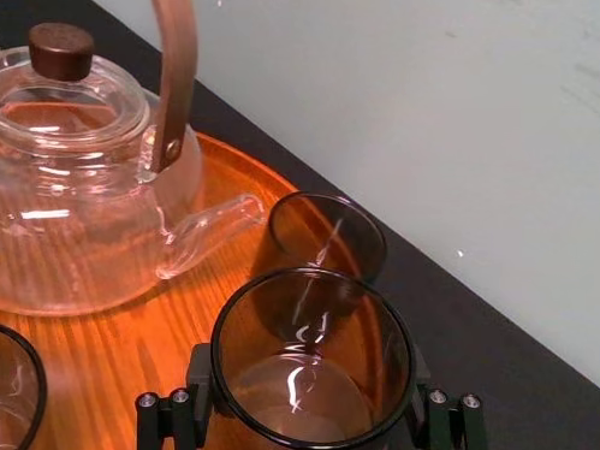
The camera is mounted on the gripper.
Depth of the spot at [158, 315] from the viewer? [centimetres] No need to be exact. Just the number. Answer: 26
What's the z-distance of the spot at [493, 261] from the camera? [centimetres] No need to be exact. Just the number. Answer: 35
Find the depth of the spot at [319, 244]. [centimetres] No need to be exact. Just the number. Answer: 28
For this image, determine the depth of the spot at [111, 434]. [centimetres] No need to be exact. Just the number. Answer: 21
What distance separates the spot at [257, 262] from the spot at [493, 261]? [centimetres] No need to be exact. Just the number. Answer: 18
